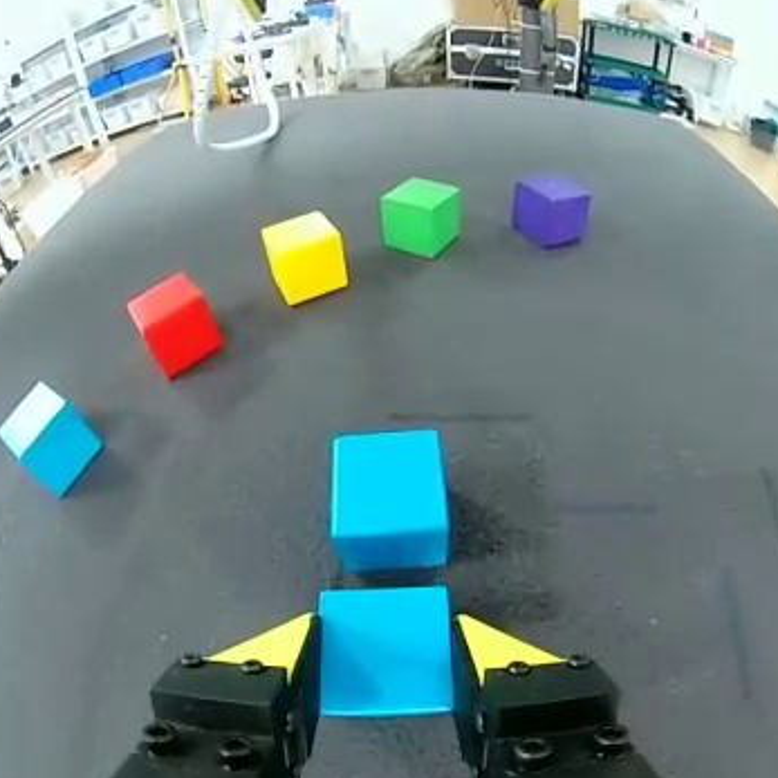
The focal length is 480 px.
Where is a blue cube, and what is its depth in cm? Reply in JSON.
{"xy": [389, 503], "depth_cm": 12.1}
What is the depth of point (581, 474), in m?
0.16
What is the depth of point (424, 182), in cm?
22.2
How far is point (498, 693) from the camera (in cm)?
6.8
